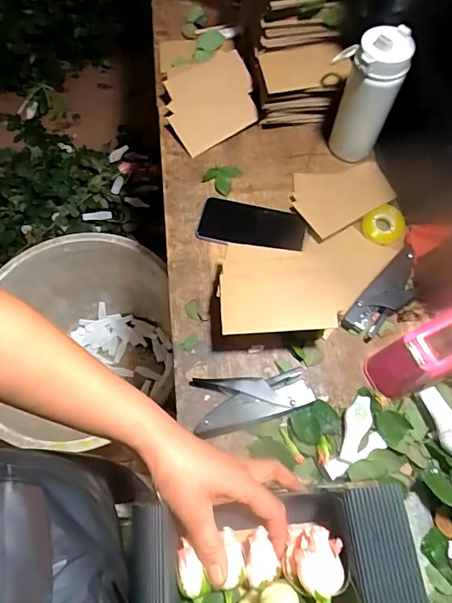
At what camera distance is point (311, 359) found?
584 millimetres

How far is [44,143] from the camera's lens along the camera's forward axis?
1.755 m

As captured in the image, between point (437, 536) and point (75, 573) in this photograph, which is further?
point (437, 536)

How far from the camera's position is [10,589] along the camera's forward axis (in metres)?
0.189

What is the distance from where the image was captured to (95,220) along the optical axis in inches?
54.80

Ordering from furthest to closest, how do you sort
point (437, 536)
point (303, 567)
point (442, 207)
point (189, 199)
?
1. point (189, 199)
2. point (442, 207)
3. point (437, 536)
4. point (303, 567)

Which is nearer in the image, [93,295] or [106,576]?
[106,576]

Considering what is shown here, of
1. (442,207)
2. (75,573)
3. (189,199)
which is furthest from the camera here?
(189,199)

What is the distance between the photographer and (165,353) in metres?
1.351

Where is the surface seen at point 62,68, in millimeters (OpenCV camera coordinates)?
(-680, -969, 1811)

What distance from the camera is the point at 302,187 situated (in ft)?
2.230

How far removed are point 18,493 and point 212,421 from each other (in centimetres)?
33.6

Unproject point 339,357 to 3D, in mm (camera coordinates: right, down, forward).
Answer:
(152, 74, 583)

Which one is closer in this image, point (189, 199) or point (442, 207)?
point (442, 207)

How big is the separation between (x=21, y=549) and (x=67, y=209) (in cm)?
129.5

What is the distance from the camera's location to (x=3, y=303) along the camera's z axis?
0.356 meters

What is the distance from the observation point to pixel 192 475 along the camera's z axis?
1.206ft

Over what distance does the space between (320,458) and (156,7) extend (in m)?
0.899

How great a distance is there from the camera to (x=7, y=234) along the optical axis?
136.9cm

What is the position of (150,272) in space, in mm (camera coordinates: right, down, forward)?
(-206, -79, 1181)

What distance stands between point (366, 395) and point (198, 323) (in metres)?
0.240

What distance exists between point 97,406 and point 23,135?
5.860ft

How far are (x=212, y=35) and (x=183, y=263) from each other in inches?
18.60
